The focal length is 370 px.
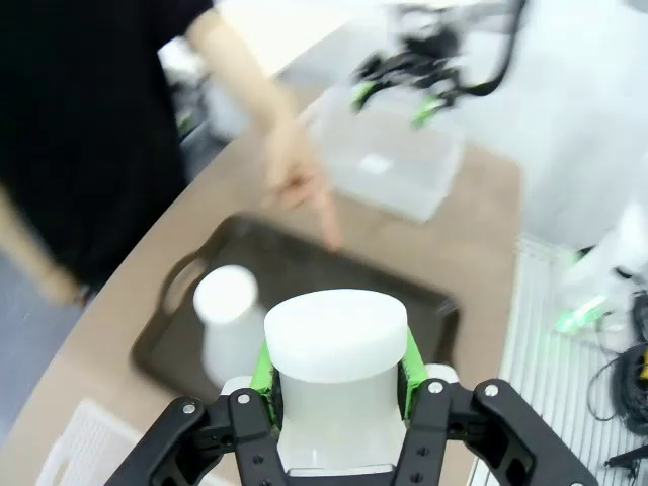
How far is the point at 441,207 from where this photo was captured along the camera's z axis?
65.8cm

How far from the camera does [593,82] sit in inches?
39.98

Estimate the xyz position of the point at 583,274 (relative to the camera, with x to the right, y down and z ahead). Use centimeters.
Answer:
(57.3, 6.1, 66.9)

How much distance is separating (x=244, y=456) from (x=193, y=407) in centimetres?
2.4

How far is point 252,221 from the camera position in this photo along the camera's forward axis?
56.1cm

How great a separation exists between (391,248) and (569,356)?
1.598ft

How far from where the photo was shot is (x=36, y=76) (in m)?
0.314

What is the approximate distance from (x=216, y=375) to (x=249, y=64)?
428 millimetres

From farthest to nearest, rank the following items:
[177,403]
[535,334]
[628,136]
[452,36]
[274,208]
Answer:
[628,136] → [535,334] → [274,208] → [452,36] → [177,403]

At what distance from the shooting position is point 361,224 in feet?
2.011

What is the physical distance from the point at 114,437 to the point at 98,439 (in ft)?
0.082

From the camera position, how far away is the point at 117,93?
44.3 cm

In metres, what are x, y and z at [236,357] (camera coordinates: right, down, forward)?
(-0.092, 0.116, 0.366)

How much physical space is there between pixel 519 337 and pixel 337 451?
696 mm

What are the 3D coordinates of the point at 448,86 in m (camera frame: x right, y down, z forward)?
(0.171, -0.221, 0.453)

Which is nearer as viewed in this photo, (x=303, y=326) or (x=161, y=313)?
(x=303, y=326)

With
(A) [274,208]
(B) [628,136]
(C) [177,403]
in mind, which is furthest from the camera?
(B) [628,136]

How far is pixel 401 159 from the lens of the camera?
2.368ft

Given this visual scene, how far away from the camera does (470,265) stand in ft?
1.917

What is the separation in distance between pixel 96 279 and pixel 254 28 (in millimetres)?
956

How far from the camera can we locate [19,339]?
118.9 cm

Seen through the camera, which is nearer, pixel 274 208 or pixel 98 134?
pixel 98 134

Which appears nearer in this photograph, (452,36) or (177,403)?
(177,403)
